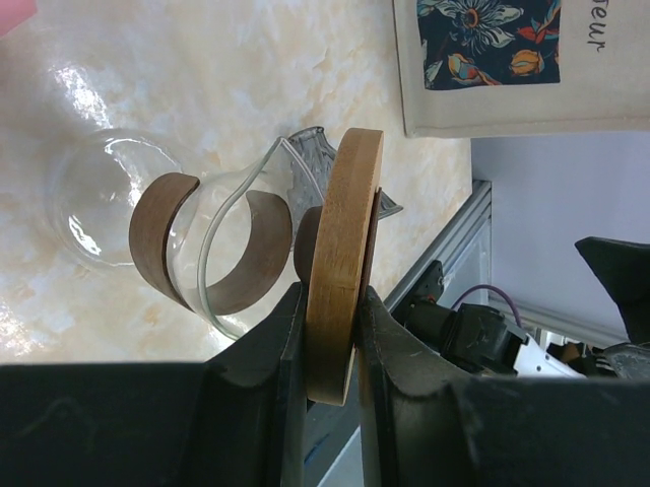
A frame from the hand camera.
Find the distance between the surface at (446, 175) and the surface at (285, 97). In meters, please. Round it.
0.33 m
Length of the straight line joining the surface at (383, 50) and the surface at (332, 120)? In meters, please. Round it.
0.10 m
Compute the depth of the surface at (446, 175) in camera coordinates. In meters, please. Round it.
0.58 m
does the surface at (85, 157) sit further than 0.17 m away from the lens
yes
